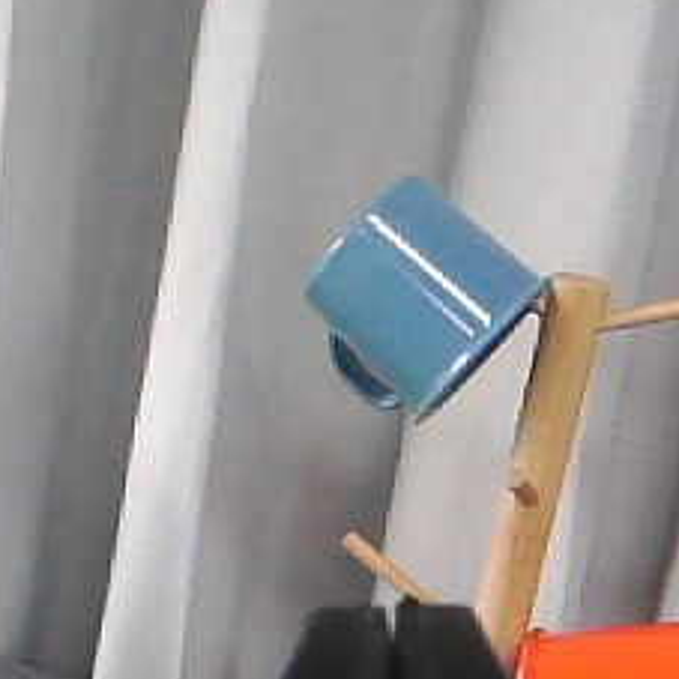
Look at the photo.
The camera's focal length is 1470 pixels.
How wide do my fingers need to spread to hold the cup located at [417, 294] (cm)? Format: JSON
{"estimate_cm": 7.1}

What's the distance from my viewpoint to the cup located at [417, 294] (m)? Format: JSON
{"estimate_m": 0.530}

